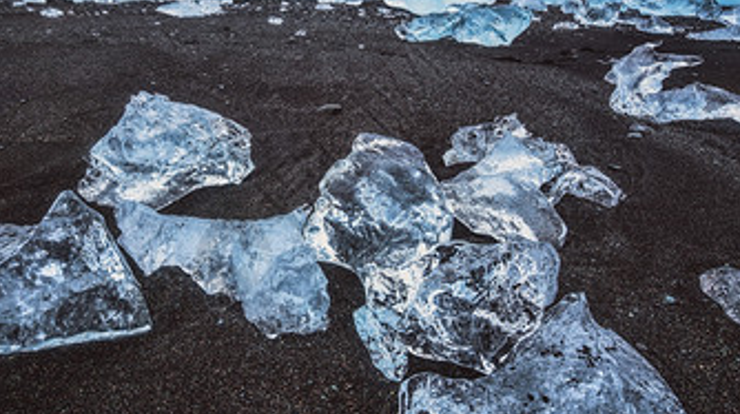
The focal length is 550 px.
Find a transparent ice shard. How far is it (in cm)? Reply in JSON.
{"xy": [16, 297], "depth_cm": 102.5}
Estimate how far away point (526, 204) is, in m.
1.345
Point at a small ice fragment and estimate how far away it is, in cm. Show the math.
Position in the image: (559, 401)
Edge pixels: (402, 397), (681, 406)
Span in the image = sqrt((681 - 402)**2 + (406 - 397)**2) = 279 px
Physical span ~ 46.3 cm
Distance from the camera = focal length * physical span / span in the image = 550 * 46.3 / 279 = 91.3 cm
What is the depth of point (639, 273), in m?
1.236
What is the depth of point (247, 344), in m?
1.061
